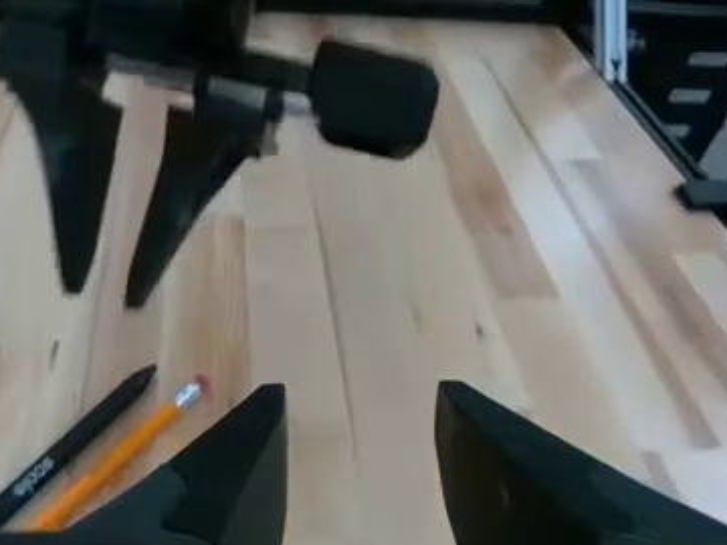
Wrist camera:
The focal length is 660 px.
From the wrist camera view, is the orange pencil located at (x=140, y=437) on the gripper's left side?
yes
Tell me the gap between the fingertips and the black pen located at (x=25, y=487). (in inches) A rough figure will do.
Roughly 8 inches.
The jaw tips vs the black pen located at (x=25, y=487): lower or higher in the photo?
The jaw tips are higher in the photo.
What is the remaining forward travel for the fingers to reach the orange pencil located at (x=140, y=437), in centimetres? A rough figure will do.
Close to 15 centimetres.
